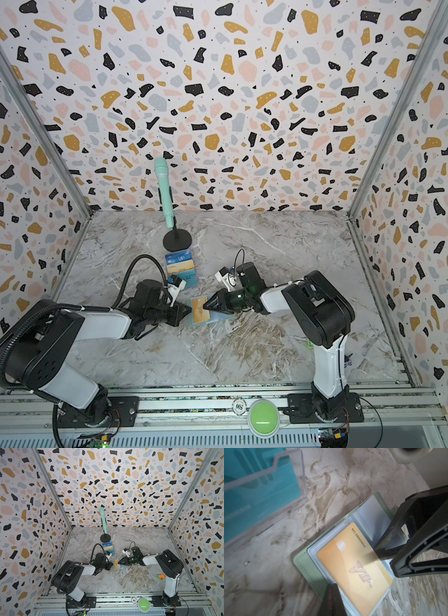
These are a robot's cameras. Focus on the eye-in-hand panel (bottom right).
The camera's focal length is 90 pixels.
> Is it the surface at (345, 479) or the card holder @ (304, 564) that's closer to the camera?
The card holder @ (304, 564)
> between the surface at (422, 544) and the surface at (322, 479) which is further from camera
The surface at (322, 479)
> Determine whether the surface at (311, 495) is positioned farther from the camera than the surface at (312, 583). Return a boolean.
True
> depth of the golden-yellow plastic VIP card @ (353, 568)
Use inches.
About 3.9 in
> Please tell me the depth of the surface at (428, 538) as seen from the camera. Use inches.
About 3.2 in
